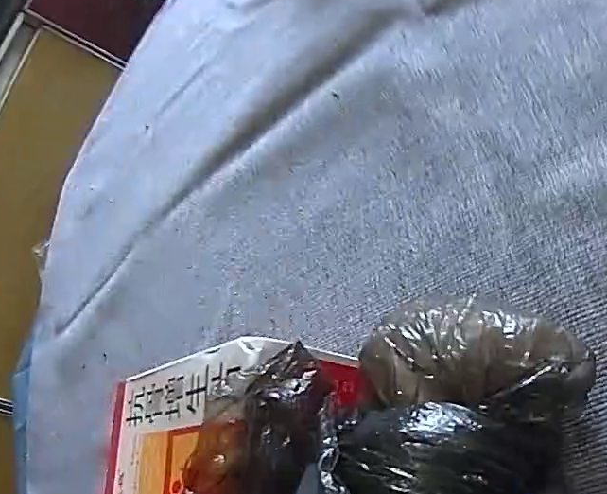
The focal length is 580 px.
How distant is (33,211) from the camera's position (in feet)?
1.904

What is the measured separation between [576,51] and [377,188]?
7.4 centimetres

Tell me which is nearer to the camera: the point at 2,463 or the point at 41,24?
the point at 2,463

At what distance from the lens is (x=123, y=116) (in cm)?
45.8

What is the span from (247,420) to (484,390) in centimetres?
5.2

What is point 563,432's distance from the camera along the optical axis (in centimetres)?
10.8

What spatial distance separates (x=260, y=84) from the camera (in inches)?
10.90

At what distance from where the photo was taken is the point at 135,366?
0.272m

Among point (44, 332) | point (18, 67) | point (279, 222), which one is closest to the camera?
point (279, 222)

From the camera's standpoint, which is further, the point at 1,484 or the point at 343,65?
the point at 1,484

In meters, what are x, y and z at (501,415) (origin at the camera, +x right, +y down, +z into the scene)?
(0.037, 0.032, 0.102)

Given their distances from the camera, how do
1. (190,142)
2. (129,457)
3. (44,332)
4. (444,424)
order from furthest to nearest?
(44,332)
(190,142)
(129,457)
(444,424)

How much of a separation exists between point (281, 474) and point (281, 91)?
0.186 metres

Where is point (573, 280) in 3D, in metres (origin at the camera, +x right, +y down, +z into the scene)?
(0.060, 0.007, 0.119)

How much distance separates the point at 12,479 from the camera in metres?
0.504

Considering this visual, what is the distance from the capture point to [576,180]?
0.422 feet

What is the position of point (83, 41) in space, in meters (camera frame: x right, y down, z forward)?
(-0.275, -0.253, 0.646)

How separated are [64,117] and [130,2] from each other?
0.615ft

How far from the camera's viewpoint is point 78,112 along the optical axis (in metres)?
0.632

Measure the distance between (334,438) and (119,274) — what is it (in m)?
0.248

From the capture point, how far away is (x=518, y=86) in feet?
0.503

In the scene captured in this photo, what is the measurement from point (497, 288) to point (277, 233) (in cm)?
10.0

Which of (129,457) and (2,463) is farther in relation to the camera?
(2,463)
